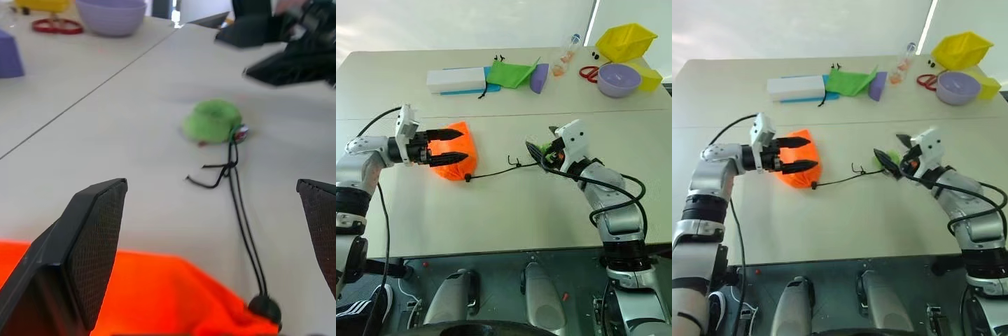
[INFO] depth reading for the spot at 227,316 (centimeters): 14
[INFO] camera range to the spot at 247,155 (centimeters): 27
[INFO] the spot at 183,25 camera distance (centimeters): 66
